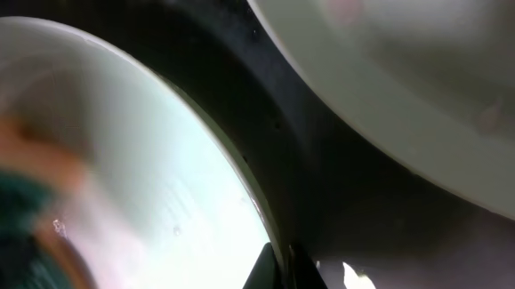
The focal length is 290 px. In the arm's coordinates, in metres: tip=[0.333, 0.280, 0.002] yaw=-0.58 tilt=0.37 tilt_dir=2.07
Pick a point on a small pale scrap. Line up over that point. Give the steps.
Small pale scrap: pixel (358, 284)
Spot straight below the gripper: (284, 250)
Offset right in the image ≈ 0.027 m
Offset up in the image ≈ -0.008 m
Image right, in the arm's axes = (cos(yaw), sin(yaw)) = (cos(-0.58), sin(-0.58)) = (0.836, -0.548)
Image up, in the arm's axes = (-sin(yaw), cos(yaw)) = (0.548, 0.836)
Move = offset right · image right + offset up · image up = 0.027 · (0.836, -0.548) + (-0.008) · (0.548, 0.836) = (0.018, -0.021) m
Goal = tip + move = (0.333, 0.280) + (0.018, -0.021) = (0.351, 0.259) m
Length of the move = √(0.018² + (-0.021)²) = 0.028 m
Lined up already (within 0.02 m)? 0.028 ≥ 0.02, so no
